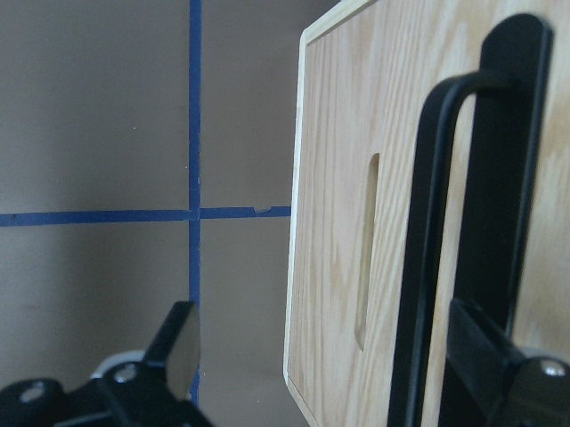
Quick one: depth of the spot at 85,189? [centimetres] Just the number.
30.5
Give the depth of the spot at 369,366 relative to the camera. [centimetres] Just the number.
22.8
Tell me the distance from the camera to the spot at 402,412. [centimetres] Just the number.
15.4
